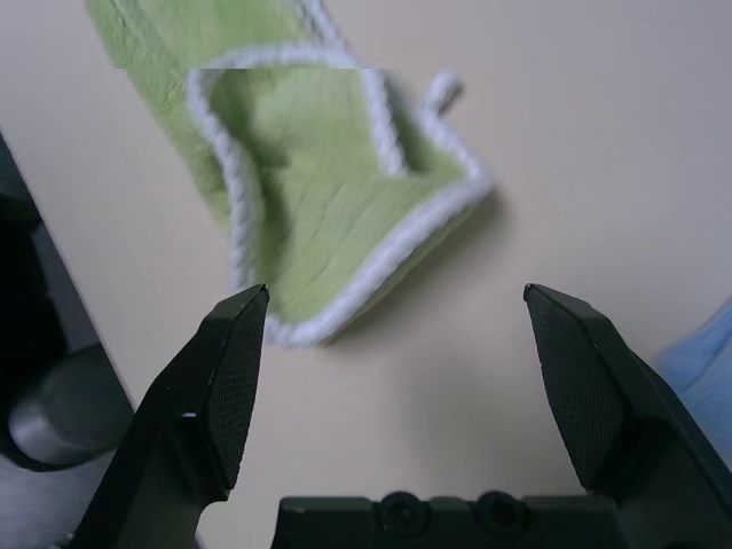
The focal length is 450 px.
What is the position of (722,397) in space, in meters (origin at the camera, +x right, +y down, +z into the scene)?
(0.166, 0.057, 0.211)

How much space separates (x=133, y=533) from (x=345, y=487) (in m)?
0.222

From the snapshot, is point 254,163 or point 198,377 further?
point 254,163

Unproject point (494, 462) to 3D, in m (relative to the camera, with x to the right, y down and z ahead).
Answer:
(0.073, 0.107, 0.256)

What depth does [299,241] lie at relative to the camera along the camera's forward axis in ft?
0.799

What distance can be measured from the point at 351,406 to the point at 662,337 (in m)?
0.174

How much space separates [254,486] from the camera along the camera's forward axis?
277 mm

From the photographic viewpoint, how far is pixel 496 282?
0.250 metres

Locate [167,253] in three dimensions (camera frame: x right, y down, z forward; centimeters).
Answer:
(-12.3, -1.3, 27.8)

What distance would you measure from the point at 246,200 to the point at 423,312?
0.379 ft

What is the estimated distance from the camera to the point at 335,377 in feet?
0.875

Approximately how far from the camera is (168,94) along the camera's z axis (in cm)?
26.9

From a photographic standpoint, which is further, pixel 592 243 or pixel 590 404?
pixel 592 243

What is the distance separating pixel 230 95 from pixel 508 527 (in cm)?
24.9

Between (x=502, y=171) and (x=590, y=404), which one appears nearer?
(x=590, y=404)

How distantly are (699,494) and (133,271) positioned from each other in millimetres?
292

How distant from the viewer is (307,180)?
0.241 meters

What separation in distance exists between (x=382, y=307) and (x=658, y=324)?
0.147 metres

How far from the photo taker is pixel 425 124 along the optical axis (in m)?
0.246

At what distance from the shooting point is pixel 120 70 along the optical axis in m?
0.277

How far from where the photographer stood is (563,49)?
0.778 feet
